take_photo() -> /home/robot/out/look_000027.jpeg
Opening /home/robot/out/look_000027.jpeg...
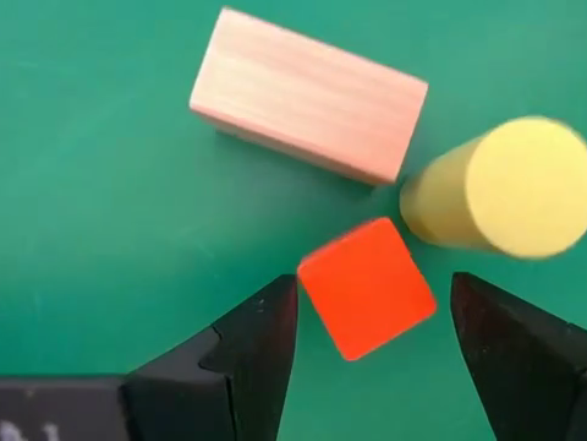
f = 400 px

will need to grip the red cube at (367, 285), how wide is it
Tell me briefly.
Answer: 27 mm or so.
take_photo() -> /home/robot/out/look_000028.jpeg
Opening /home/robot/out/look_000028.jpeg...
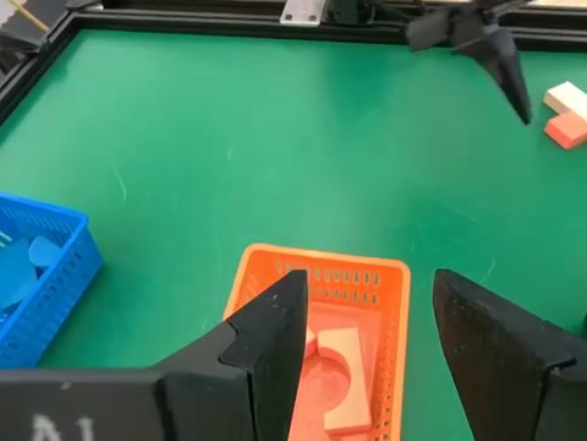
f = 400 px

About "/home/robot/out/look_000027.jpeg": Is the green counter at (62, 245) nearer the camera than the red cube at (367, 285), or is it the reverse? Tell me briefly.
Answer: I'd say the red cube.
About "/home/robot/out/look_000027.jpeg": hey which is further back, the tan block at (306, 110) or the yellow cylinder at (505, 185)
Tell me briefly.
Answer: Looks like the tan block.
